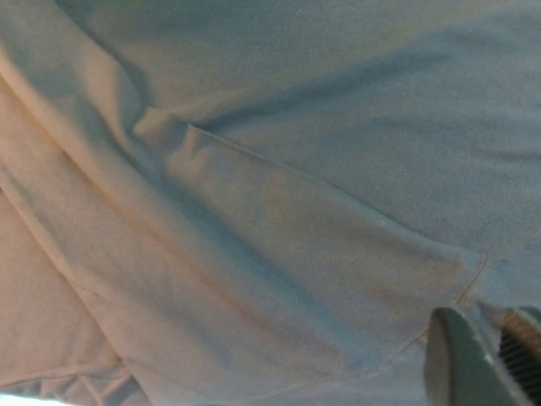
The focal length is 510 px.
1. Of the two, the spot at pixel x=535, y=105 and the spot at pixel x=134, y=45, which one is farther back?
The spot at pixel x=134, y=45
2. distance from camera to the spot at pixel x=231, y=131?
368 millimetres
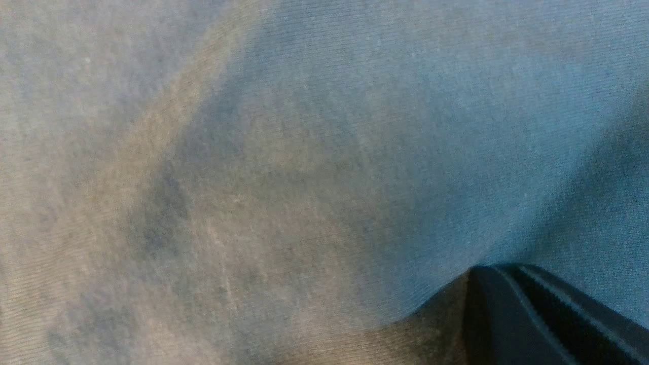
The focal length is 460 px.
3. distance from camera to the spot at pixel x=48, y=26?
86 millimetres
